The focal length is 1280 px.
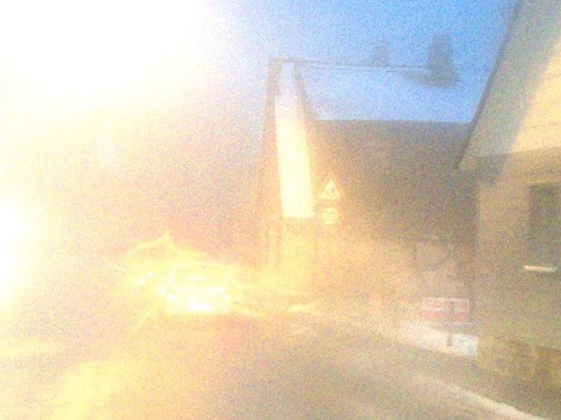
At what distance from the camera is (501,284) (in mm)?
16643

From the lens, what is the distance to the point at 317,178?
33.2m

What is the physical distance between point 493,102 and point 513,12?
122 centimetres

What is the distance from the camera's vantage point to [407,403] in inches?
546

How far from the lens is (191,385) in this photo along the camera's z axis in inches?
600

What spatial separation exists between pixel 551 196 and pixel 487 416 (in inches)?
144

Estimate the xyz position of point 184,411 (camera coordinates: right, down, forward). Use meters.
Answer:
(-0.95, 1.90, 12.58)

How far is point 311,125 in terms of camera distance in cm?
3802

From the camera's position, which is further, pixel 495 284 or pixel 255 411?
pixel 495 284

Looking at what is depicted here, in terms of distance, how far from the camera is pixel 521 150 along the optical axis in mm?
16226

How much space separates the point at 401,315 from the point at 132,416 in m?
15.5

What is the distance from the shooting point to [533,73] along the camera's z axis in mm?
15868

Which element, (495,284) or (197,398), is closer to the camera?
(197,398)

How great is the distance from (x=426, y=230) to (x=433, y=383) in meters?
14.4

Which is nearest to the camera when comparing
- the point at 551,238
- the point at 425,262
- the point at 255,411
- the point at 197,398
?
the point at 255,411

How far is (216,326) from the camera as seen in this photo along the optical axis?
28.3 metres

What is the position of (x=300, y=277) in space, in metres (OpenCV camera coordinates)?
(0.54, 1.85, 36.44)

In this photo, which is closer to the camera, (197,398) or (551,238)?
(197,398)

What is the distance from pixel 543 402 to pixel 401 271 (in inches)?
896

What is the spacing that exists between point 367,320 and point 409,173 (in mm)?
3467

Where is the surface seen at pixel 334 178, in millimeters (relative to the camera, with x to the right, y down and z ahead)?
(1367, -762, 33143)

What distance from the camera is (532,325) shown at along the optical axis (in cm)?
1570

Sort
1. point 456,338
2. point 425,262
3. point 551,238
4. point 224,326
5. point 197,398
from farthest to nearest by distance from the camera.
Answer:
1. point 425,262
2. point 224,326
3. point 456,338
4. point 551,238
5. point 197,398
